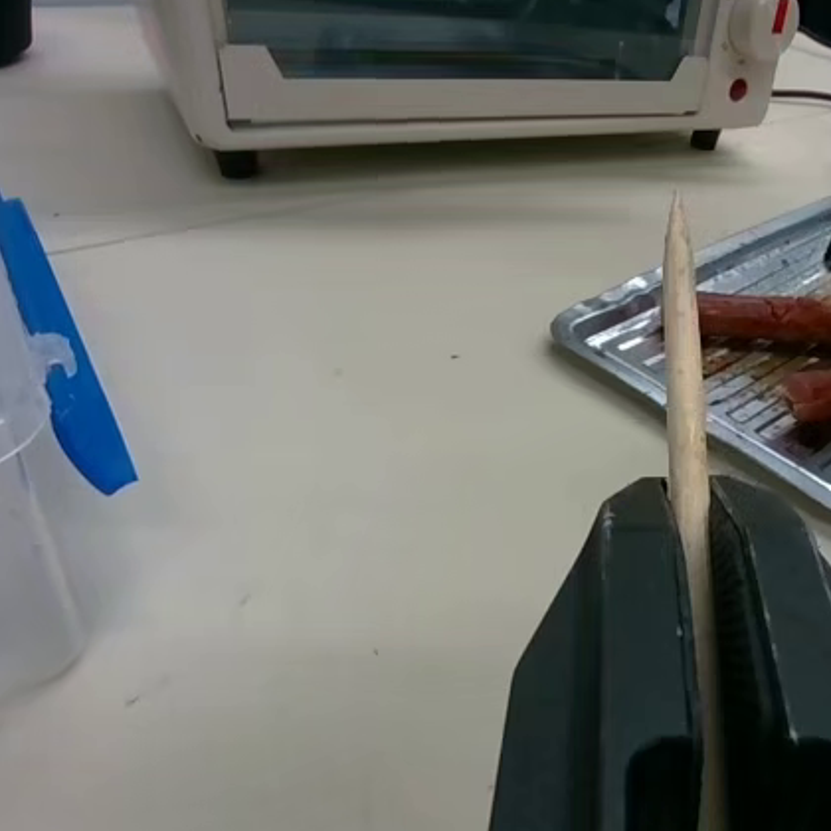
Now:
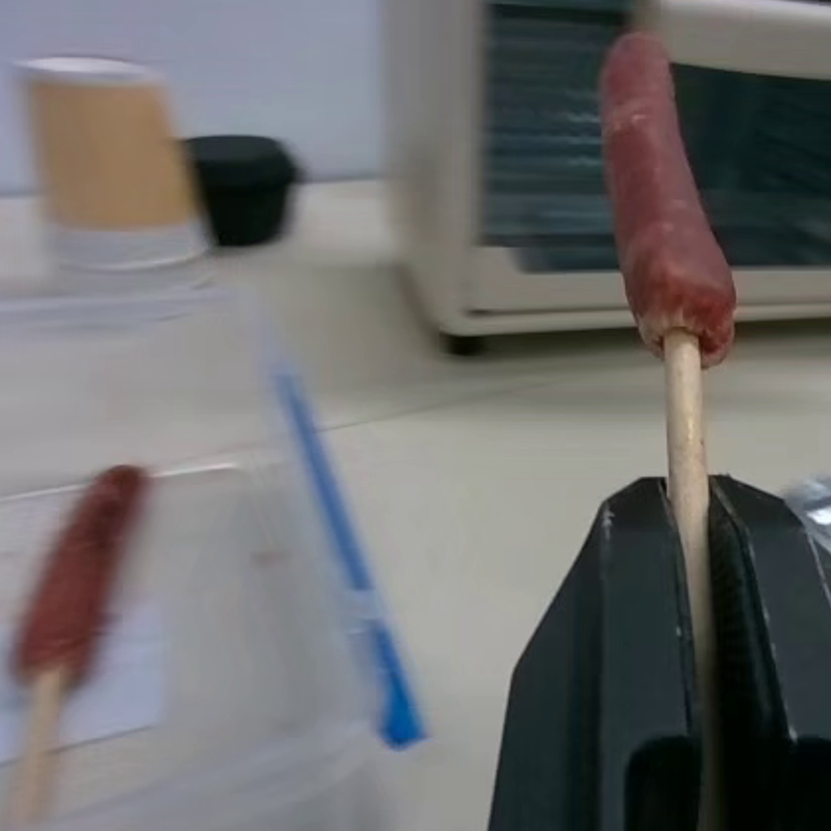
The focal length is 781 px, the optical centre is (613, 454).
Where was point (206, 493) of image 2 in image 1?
out of view
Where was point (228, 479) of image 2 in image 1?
out of view
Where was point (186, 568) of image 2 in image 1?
out of view
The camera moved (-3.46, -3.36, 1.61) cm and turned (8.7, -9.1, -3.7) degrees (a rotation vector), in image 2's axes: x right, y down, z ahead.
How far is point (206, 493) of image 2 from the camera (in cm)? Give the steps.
Same point in image 1: out of view, so can't triangulate
Estimated depth ~ 28.7 cm
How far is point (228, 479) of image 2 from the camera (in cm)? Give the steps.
Same point in image 1: out of view, so can't triangulate
Estimated depth ~ 29.4 cm
